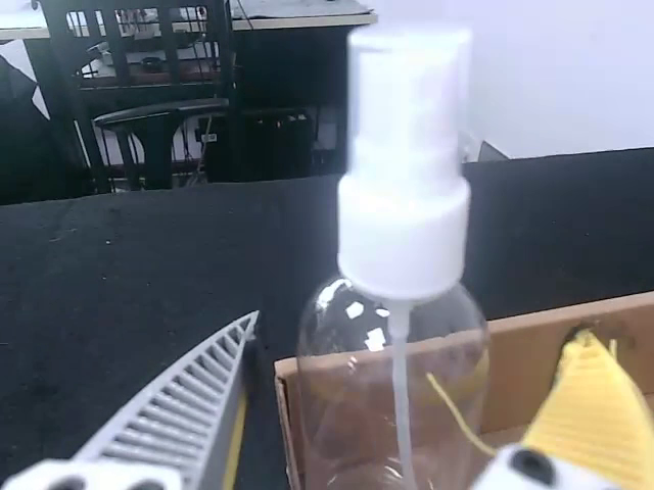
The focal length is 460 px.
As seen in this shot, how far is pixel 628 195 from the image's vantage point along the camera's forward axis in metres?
0.381

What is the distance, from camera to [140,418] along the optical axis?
8.7cm

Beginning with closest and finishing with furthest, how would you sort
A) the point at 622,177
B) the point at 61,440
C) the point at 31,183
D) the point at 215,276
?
the point at 61,440 → the point at 215,276 → the point at 622,177 → the point at 31,183

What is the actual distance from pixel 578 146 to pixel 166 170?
35.35 inches

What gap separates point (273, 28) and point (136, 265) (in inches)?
45.38

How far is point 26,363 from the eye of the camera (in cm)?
22.2

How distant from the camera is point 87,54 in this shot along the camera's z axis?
986 mm

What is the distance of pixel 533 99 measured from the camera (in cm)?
118.1

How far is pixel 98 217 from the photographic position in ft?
1.083

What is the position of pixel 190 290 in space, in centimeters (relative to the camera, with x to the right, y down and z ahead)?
(-7.3, 2.9, 26.9)

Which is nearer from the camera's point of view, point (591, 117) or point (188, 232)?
point (188, 232)

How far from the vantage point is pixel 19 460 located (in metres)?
0.180

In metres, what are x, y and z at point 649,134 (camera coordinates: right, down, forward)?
(0.628, -0.200, 0.871)

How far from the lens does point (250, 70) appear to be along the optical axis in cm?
138.9

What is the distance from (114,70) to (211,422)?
3.366 feet

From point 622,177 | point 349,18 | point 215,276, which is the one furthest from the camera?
point 349,18

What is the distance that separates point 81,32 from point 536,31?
105.0 cm

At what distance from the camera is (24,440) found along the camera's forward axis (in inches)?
7.39

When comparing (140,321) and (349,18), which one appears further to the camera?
(349,18)

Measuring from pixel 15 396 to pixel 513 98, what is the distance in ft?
4.367

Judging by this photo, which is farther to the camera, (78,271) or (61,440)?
(78,271)

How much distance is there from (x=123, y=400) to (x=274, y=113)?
135.7 centimetres

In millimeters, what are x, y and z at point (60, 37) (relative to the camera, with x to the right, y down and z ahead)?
(-488, -388, 886)
